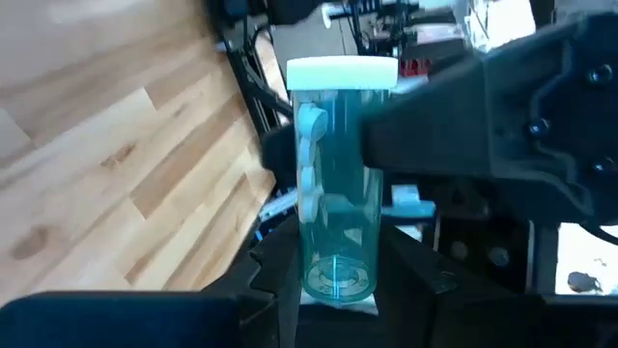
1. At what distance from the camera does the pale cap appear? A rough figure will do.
80 mm
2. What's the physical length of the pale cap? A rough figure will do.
29 mm
